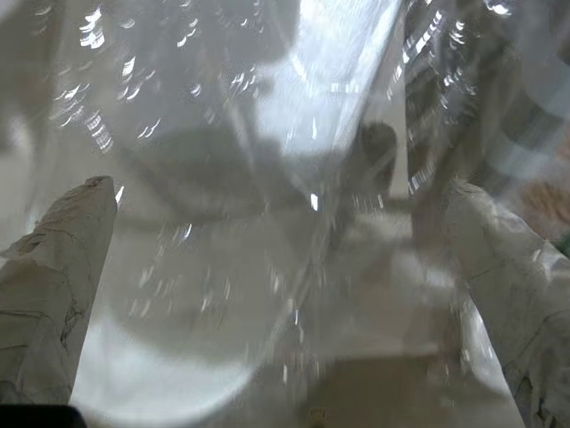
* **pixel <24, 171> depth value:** 15.8 cm.
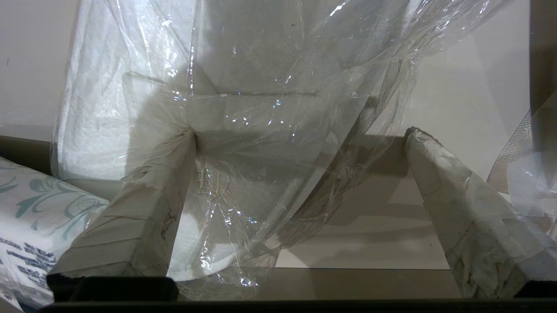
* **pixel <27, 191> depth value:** 13.0 cm.
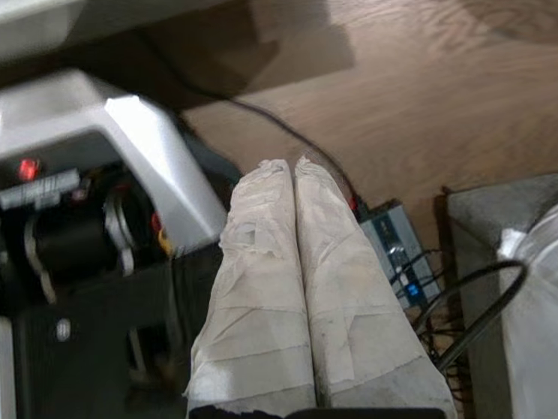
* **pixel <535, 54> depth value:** 97.8 cm.
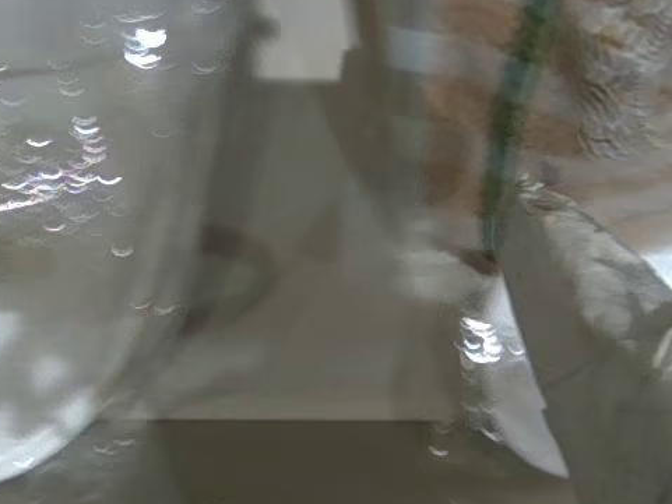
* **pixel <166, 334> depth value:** 25.9 cm.
